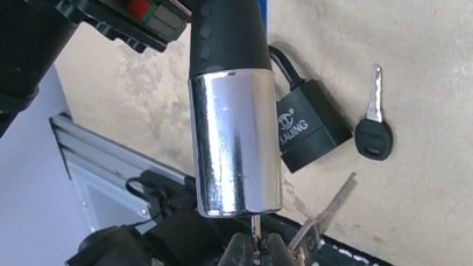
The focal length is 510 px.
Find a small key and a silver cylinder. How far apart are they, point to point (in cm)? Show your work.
Small key: at (372, 133), depth ≈ 33.0 cm
Silver cylinder: at (231, 95), depth ≈ 14.1 cm
Difference across the image ≈ 8.1 cm
Depth difference = 33.0 - 14.1 = 18.9 cm
Distance = √(difference across the image² + depth difference²) = √(8.1² + 18.9²) = 20.6 cm
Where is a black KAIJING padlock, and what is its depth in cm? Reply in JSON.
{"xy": [313, 130], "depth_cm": 33.6}
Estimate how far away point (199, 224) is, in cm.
48.9
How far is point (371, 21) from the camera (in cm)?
29.7
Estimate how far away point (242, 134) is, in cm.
14.3
